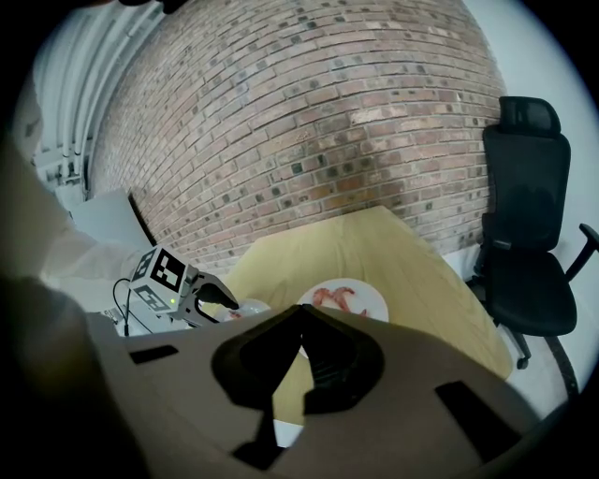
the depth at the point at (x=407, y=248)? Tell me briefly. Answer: Close to 0.274 m.
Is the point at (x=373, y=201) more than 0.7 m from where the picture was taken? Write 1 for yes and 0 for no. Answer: 0
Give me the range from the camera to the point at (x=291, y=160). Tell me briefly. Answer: Around 0.524 m.
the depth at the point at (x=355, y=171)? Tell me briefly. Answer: I'd say 0.507 m.
